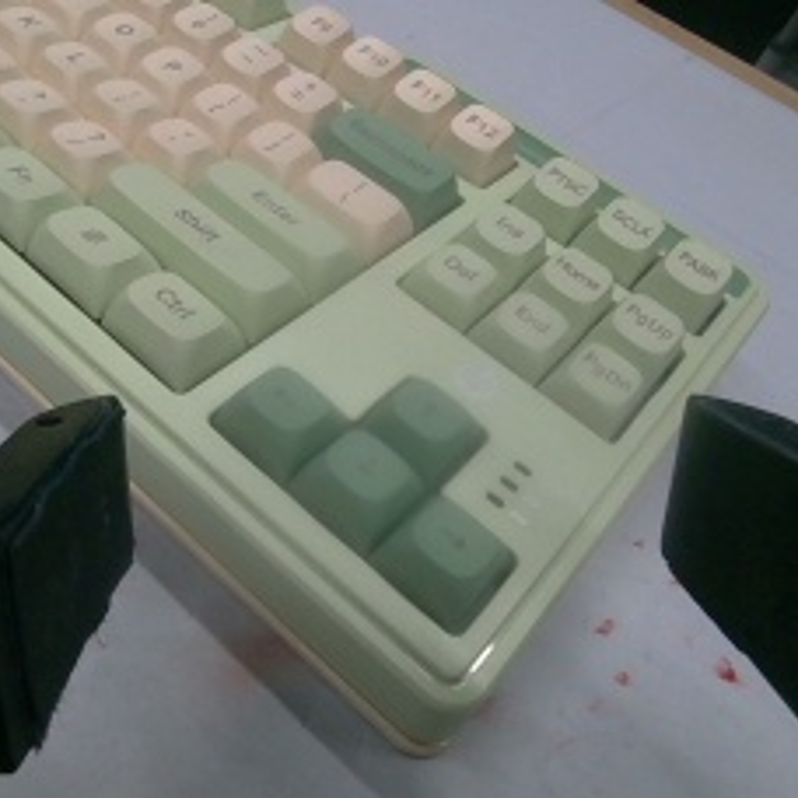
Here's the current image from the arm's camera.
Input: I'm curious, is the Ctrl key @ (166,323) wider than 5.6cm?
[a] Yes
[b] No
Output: b
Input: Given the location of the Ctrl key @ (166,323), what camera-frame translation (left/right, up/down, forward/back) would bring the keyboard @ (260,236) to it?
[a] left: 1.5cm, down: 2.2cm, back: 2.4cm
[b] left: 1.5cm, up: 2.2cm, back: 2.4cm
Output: a
